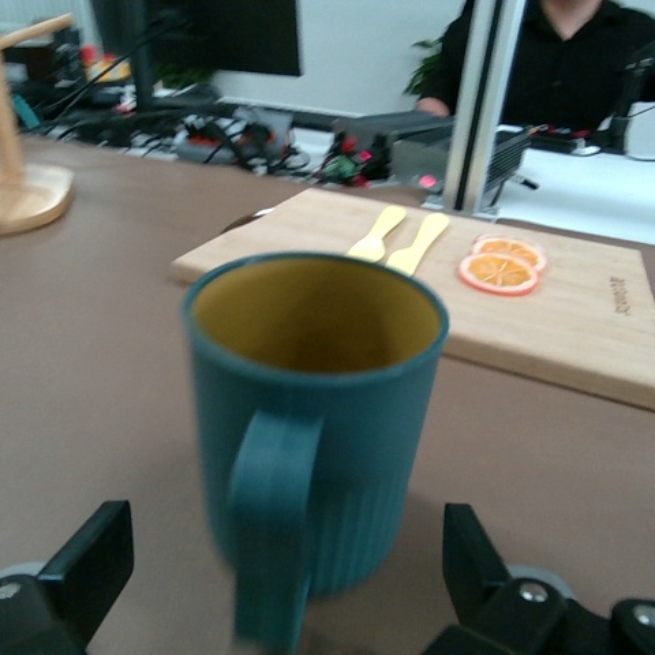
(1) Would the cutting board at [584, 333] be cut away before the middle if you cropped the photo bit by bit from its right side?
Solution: yes
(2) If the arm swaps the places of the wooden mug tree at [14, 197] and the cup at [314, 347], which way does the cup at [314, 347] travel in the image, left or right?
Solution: left
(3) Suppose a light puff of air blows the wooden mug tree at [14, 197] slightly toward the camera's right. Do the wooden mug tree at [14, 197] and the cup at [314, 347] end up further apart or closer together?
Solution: closer together
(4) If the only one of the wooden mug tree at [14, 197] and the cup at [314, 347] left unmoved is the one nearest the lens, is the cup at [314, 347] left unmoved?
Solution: yes
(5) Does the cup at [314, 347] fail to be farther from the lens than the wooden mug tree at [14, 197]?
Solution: yes
